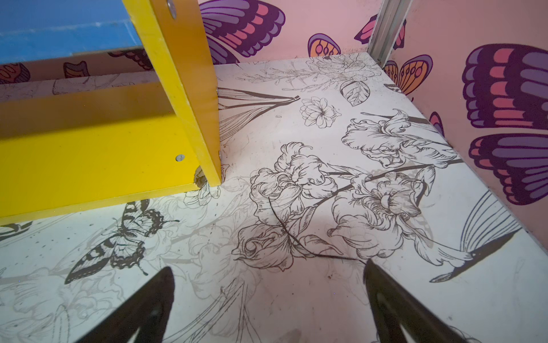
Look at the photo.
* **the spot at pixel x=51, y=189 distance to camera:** 0.20 meters.
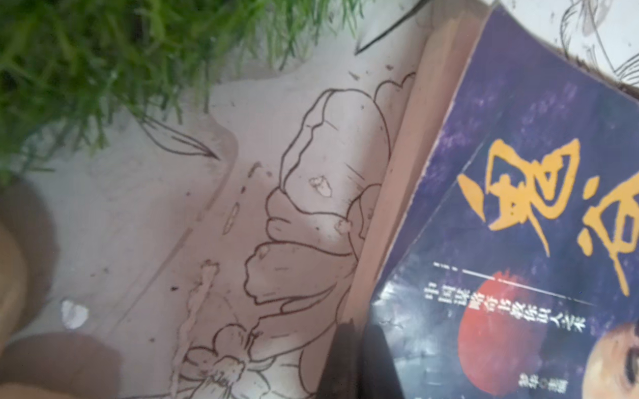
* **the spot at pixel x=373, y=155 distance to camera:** 0.11 meters.
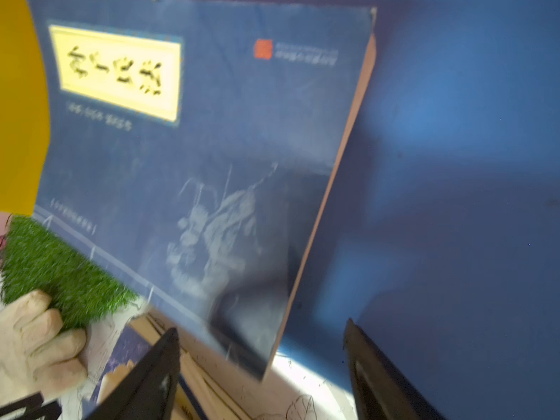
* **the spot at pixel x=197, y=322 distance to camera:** 0.10 meters.
